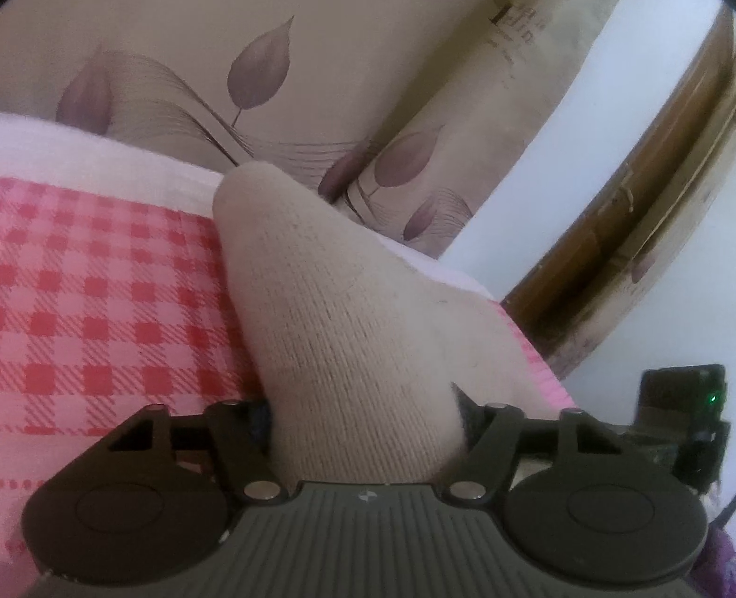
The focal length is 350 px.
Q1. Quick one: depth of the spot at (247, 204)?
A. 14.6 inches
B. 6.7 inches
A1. B

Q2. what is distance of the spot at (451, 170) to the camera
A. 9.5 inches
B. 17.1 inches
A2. B

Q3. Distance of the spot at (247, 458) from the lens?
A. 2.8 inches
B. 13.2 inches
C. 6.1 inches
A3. A

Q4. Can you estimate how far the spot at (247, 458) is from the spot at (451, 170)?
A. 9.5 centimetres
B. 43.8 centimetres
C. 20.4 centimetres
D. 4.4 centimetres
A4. B

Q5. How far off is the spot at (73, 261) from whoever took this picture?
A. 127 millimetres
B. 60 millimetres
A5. A

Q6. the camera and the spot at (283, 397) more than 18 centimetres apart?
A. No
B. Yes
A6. A

